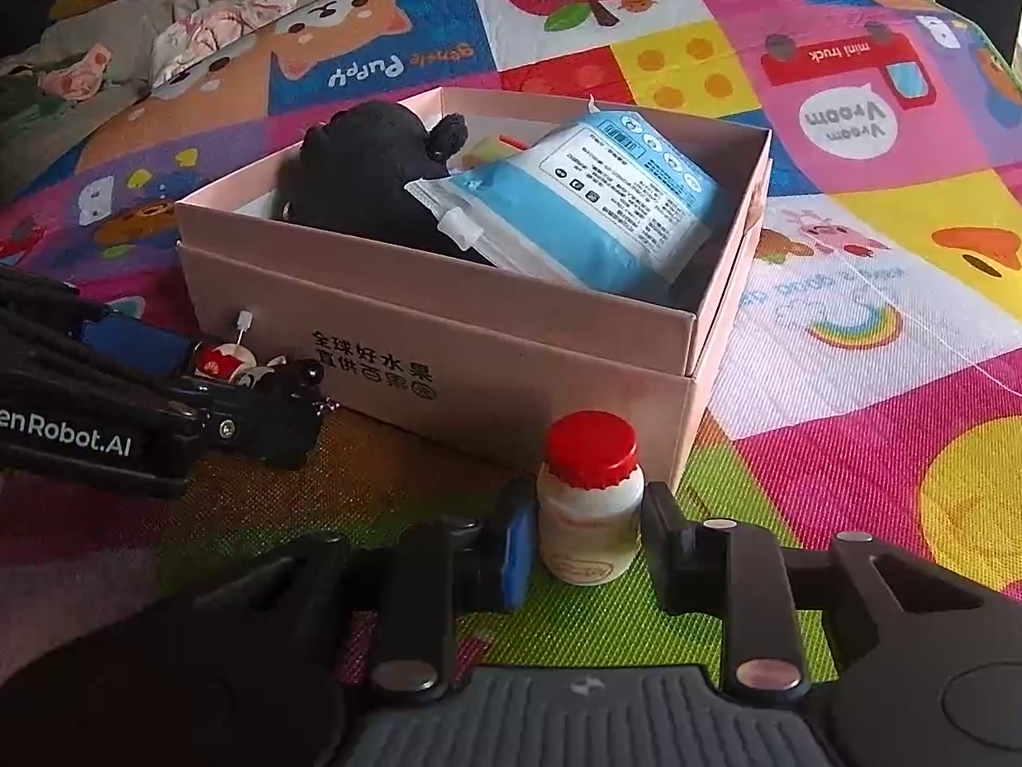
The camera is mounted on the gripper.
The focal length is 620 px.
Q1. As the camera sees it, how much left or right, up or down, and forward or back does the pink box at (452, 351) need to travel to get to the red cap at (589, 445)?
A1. 0.038 metres to the right / 0.019 metres down / 0.046 metres back

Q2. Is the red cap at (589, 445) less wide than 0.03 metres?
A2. yes

